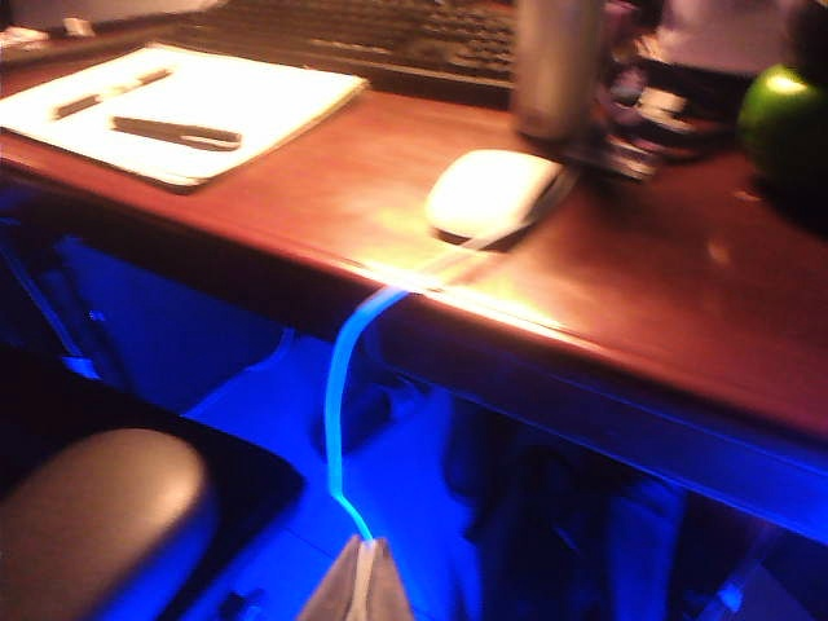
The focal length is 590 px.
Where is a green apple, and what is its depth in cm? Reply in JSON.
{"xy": [783, 117], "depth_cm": 35.0}
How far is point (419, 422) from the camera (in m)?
1.287
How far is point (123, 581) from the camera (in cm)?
28.2
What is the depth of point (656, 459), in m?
0.284
